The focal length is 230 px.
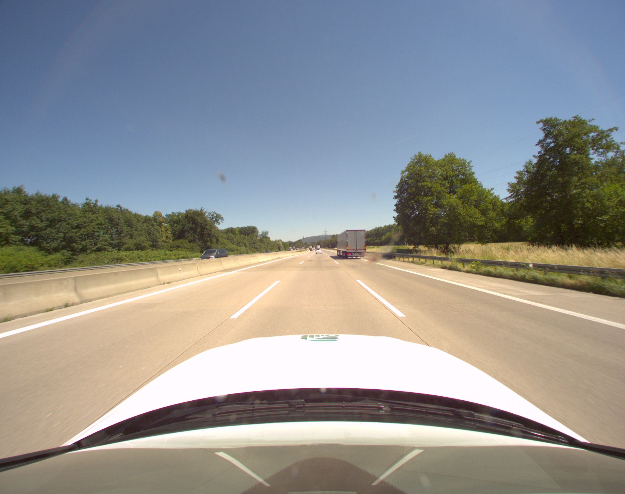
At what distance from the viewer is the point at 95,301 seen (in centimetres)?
727

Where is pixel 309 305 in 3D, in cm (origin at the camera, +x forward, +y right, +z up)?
(631, -19, -159)

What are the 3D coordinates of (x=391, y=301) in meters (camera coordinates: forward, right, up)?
(6.65, 2.11, -1.55)

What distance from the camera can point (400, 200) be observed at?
31.2 meters

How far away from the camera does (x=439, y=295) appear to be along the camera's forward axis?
730cm

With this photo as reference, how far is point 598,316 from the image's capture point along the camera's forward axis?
4880 millimetres

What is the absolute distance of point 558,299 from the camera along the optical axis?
6.46 m

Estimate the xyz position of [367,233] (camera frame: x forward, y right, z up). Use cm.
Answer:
(3027, 649, 159)

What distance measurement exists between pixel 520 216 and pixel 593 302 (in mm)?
25406

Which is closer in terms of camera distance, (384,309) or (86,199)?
(384,309)

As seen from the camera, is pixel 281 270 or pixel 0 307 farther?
pixel 281 270

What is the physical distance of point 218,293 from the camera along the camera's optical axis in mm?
8185

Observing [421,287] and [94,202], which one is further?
[94,202]

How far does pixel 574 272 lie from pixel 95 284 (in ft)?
54.4

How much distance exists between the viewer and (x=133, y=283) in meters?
9.16

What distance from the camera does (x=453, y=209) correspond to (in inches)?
1059

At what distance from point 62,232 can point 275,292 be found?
206 ft

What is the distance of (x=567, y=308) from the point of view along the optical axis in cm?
560

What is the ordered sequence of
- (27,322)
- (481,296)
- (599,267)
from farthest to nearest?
(599,267) → (481,296) → (27,322)

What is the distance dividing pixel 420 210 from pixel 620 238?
54.3 feet

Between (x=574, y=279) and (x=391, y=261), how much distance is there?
58.0 feet

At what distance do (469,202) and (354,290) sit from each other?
24.2m

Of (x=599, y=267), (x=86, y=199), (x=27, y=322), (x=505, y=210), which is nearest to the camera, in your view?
(x=27, y=322)
